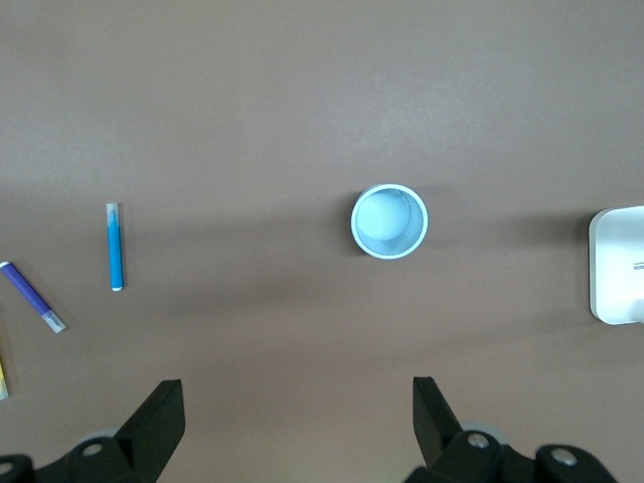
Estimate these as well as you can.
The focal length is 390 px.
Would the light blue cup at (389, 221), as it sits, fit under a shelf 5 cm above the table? Nope
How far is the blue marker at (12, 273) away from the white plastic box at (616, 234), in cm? About 87.8 cm apart.
